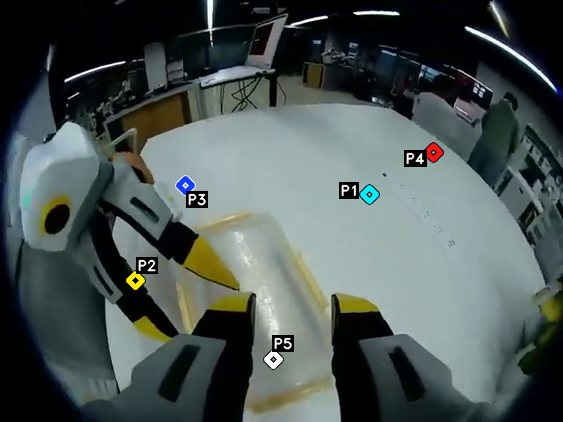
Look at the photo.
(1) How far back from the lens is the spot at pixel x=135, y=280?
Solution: ~101 mm
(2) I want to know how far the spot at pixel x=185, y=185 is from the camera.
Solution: ~326 mm
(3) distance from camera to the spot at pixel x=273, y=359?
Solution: ~155 mm
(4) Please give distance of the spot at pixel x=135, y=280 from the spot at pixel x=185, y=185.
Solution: ~264 mm
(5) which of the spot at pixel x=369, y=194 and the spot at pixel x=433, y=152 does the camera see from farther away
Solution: the spot at pixel x=433, y=152
